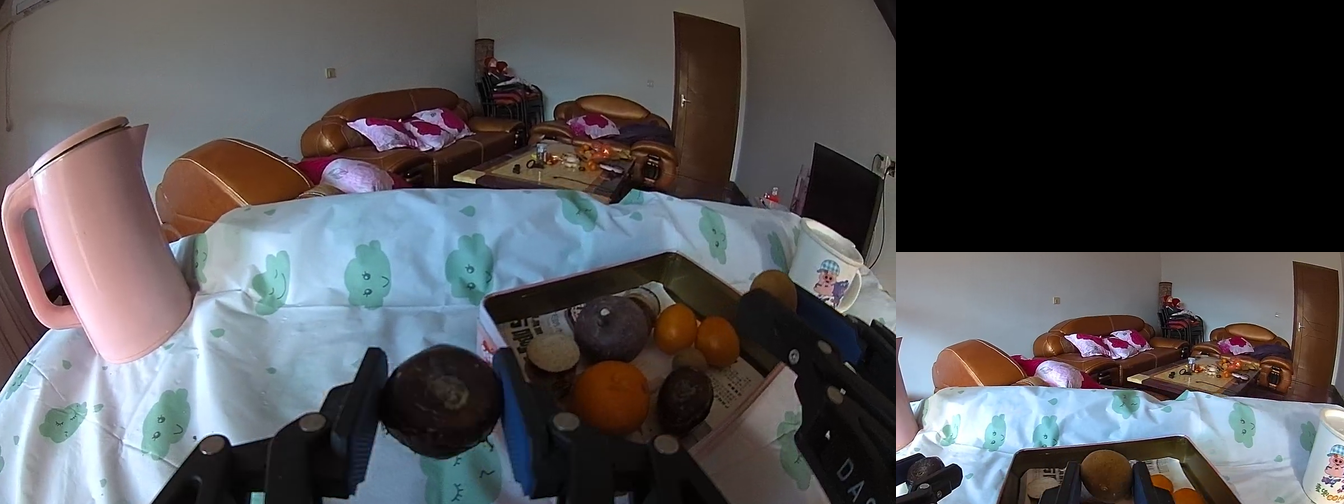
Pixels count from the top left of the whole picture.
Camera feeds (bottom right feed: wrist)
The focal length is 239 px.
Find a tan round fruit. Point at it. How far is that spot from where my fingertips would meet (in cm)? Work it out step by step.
Where the fingertips would meet: at (1106, 473), depth ~ 12.9 cm
Tan round fruit: at (1106, 476), depth ~ 11.2 cm
Ahead = object depth - fingertip depth = 11.2 - 12.9 = -1.7 cm
Right of the fingertips ~ 0.0 cm
Down from the fingertips ~ -0.3 cm
Total distance = sqrt(ahead**2 + right**2 + down**2) = sqrt((-1.7)**2 + 0.0**2 + (-0.3)**2) = 1.7 cm
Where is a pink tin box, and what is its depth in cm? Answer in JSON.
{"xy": [1214, 482], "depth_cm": 20.5}
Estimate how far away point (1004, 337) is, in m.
2.40
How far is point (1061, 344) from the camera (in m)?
2.52
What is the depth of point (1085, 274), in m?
2.95
